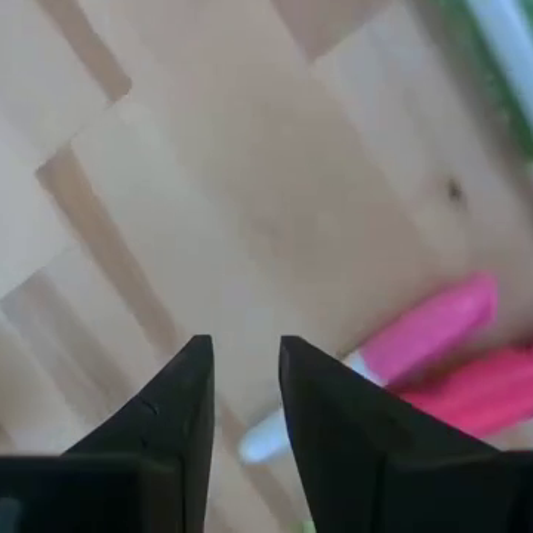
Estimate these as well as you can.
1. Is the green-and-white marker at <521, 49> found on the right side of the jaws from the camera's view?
yes
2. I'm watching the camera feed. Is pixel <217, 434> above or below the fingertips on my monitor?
below
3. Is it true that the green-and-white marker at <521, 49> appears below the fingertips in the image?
no
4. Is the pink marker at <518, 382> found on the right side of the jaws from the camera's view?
yes
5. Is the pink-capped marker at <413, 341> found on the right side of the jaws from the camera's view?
yes
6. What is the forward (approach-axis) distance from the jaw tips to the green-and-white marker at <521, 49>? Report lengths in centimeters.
1.3 cm
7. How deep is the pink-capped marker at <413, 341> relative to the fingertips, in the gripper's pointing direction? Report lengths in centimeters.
1.9 cm
